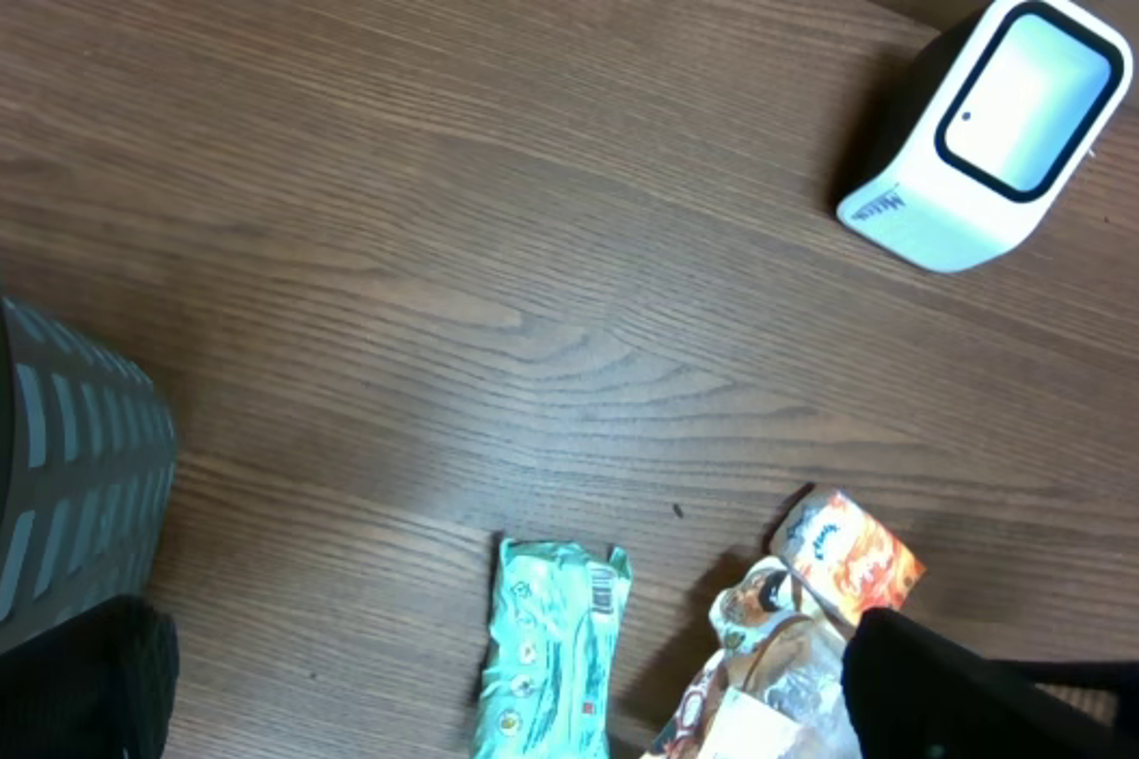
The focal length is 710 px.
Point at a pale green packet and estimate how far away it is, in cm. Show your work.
Pixel: (558, 587)
Endpoints: (490, 654), (610, 669)
Apparent span = sqrt((610 - 490)^2 + (669 - 654)^2) = 121 px
Actual span ≈ 6.3 cm
Depth = focal length * actual span / apparent span = 710 * 6.3 / 121 = 37.0 cm
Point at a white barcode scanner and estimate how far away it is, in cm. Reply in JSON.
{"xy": [1014, 85], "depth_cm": 35.8}
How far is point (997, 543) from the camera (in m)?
0.438
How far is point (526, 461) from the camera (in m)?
0.394
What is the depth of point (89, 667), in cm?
8.0
